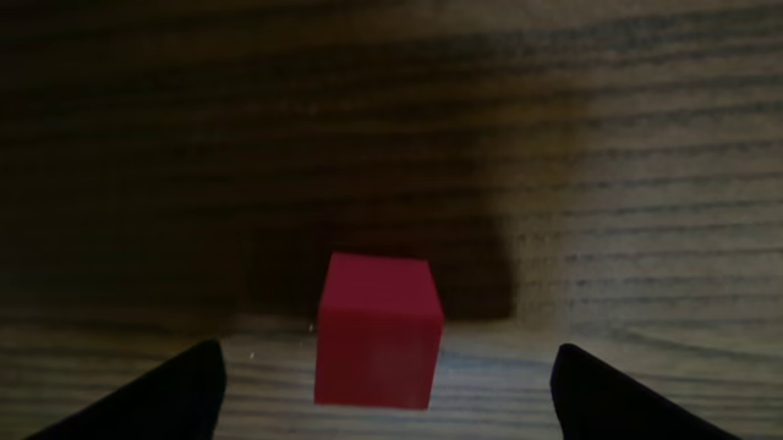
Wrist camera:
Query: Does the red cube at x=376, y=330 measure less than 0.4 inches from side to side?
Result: No.
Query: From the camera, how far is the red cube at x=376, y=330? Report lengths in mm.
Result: 78 millimetres.
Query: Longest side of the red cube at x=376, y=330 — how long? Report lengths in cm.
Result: 3.6 centimetres.
